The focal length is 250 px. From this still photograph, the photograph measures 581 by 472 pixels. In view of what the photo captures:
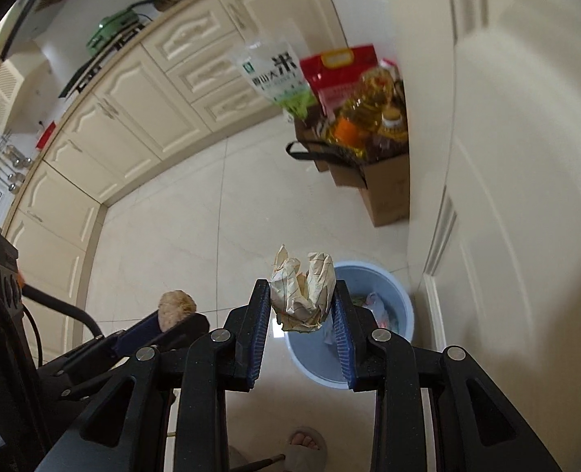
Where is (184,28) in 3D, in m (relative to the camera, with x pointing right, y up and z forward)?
(-0.465, 0.880, 0.730)

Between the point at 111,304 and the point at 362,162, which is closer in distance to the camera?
the point at 362,162

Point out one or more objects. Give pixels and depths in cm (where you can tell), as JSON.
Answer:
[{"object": "glossy tile floor", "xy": [203, 223], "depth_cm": 111.3}, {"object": "creased cream paper wad", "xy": [303, 289]}]

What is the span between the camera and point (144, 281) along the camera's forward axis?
3.693 feet

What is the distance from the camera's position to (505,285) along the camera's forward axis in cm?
12.1

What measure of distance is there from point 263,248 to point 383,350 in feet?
2.81

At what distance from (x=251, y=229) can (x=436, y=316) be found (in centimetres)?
74.8

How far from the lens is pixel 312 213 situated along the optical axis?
90.4 centimetres

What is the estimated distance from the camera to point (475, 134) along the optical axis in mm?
118

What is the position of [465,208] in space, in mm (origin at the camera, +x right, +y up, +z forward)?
(143, 21, 168)

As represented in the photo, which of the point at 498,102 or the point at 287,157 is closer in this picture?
the point at 498,102

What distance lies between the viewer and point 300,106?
1.03 meters

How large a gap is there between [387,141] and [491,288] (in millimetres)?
475

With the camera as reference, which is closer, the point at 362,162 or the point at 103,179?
the point at 362,162

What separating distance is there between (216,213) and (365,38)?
3.066 feet

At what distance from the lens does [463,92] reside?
111 mm

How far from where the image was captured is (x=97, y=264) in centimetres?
143.9

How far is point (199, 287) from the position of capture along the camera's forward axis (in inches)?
37.85
